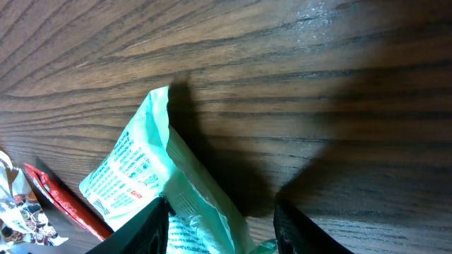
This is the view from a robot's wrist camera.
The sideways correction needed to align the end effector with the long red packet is 0.14 m left.
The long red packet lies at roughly 0.21 m from the camera.
